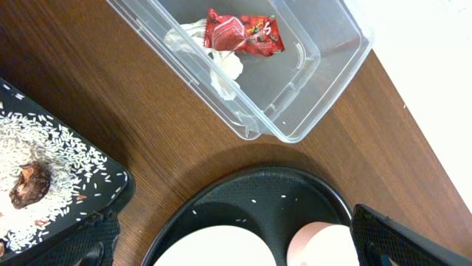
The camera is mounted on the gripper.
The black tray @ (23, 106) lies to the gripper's left.
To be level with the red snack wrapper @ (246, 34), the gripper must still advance 269 millimetres.
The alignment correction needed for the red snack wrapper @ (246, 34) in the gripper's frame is 13 millimetres right and 51 millimetres up.
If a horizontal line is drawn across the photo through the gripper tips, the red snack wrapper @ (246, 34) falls above it.
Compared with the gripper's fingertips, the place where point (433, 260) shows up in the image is lower.
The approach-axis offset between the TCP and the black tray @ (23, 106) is 159 millimetres.
